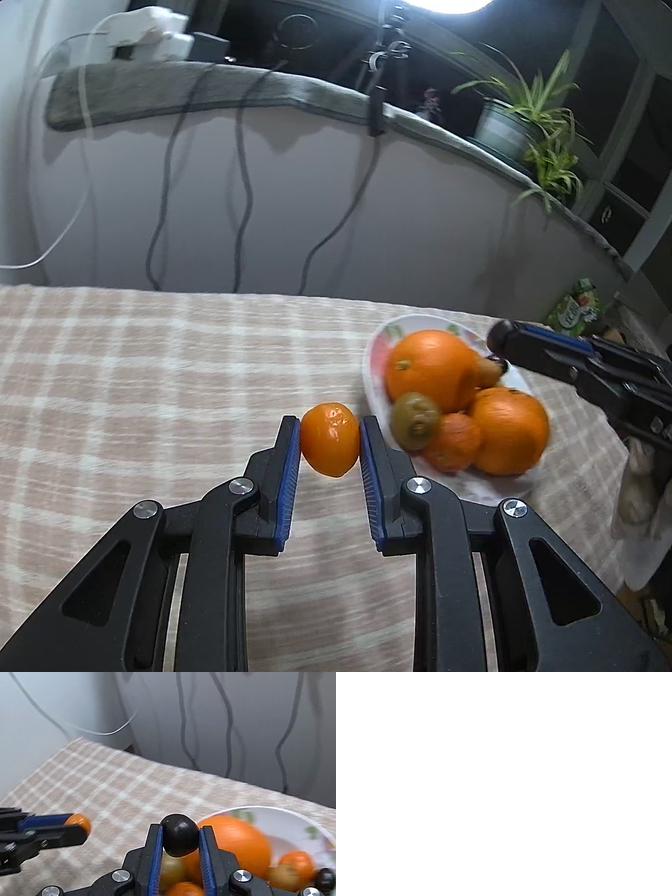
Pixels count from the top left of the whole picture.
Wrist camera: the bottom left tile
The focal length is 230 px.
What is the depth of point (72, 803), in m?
0.330
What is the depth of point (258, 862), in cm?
15.2
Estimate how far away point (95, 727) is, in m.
0.562
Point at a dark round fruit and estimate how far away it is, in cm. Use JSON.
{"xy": [179, 839], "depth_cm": 11.8}
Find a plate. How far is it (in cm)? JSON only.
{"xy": [296, 822], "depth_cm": 19.9}
